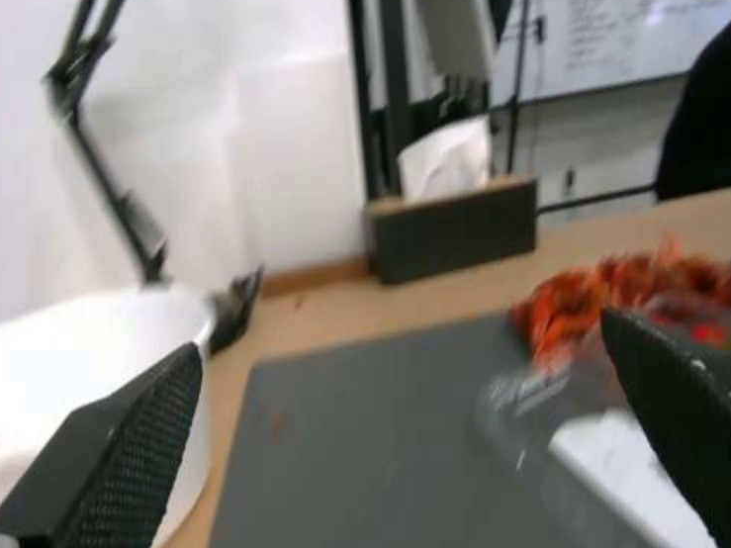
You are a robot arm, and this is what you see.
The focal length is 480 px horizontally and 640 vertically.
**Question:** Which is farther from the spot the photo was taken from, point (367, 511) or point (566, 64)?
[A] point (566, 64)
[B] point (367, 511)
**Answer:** A

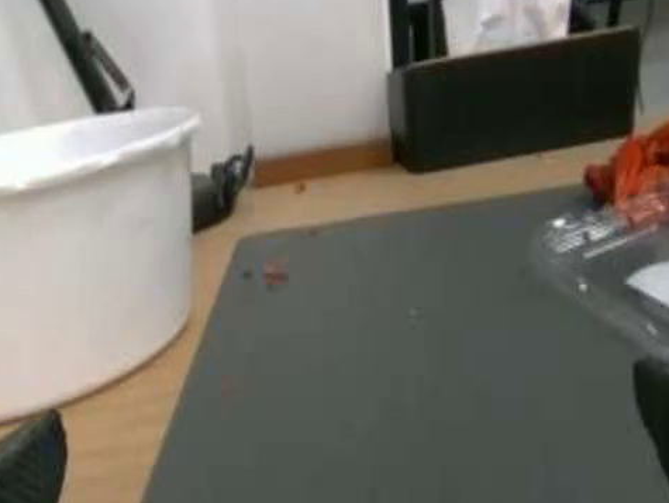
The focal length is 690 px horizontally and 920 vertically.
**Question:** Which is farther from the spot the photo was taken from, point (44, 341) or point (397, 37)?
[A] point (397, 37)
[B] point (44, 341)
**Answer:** A

